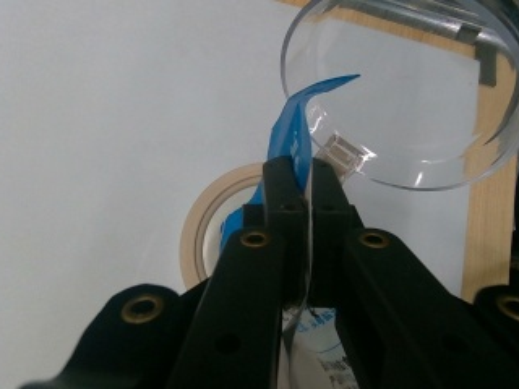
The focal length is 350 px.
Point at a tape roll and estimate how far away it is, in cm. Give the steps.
Location: (224, 196)
Edges: (182, 276), (239, 167)
Span in pixels = √((239 − 182)² + (276 − 167)²) = 123 px
Real span ≈ 5.3 cm
Depth = focal length × real span / span in pixels = 350 × 5.3 / 123 = 15.1 cm
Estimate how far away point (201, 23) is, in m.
0.280
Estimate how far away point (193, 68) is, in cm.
27.0
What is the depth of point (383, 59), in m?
0.293
